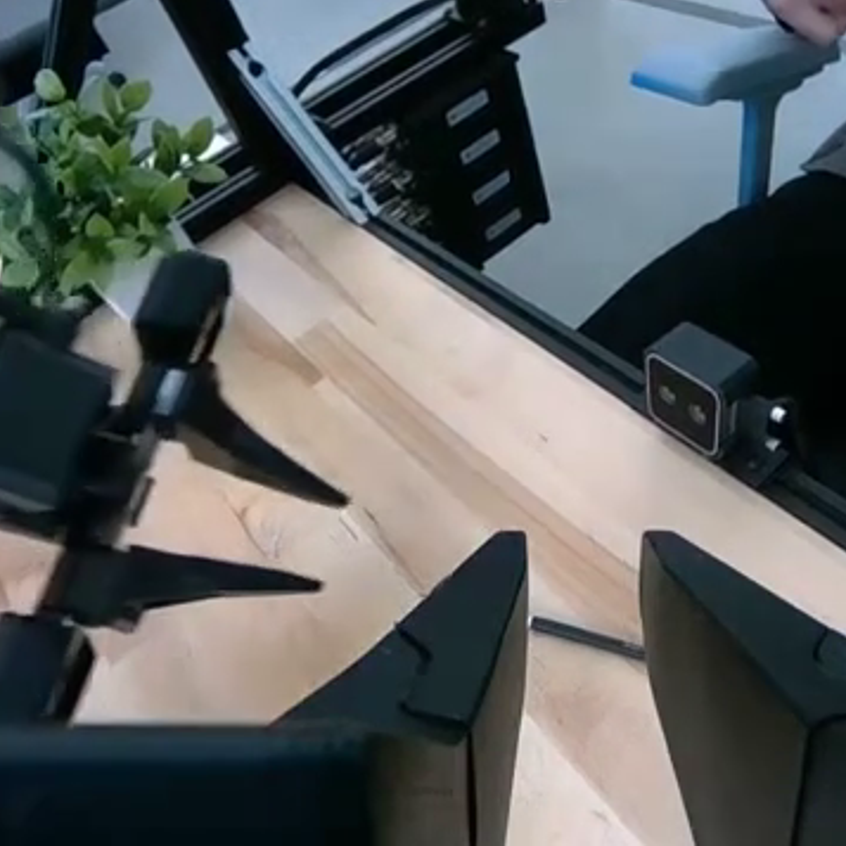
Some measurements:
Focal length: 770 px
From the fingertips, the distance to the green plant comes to 432 millimetres.
